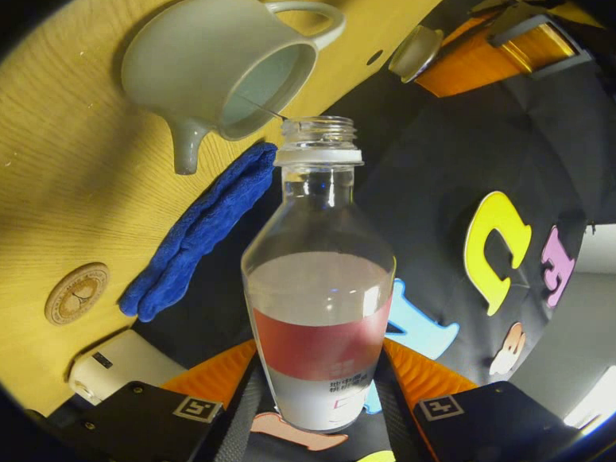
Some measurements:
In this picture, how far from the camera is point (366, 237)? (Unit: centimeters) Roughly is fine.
8 cm.
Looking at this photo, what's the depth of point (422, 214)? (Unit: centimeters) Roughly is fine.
51 cm.
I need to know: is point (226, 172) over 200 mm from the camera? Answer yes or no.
Yes.
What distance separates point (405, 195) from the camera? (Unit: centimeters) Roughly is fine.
51 cm.
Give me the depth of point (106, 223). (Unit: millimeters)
154 mm.
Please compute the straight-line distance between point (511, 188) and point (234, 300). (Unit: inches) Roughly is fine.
32 in.
